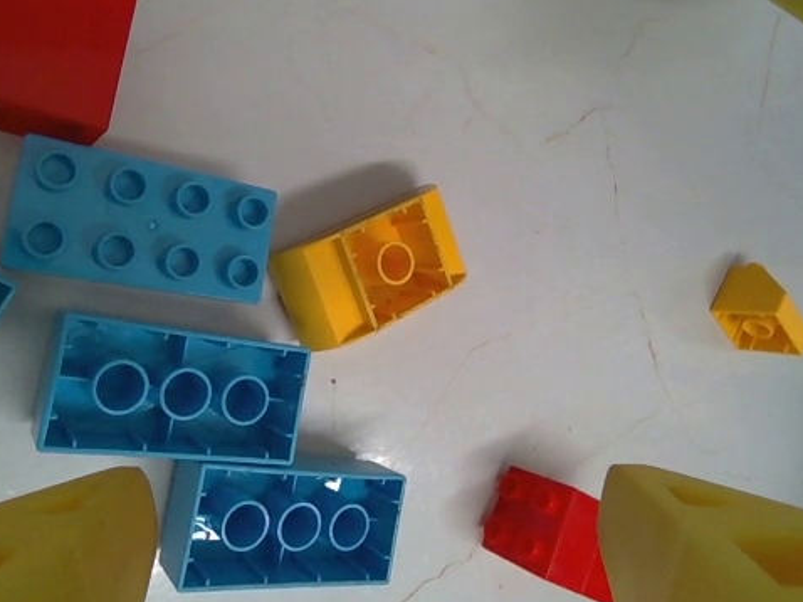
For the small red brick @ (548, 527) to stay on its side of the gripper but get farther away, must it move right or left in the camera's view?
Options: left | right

right

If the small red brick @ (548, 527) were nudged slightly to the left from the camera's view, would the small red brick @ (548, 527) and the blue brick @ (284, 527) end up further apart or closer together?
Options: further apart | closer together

closer together

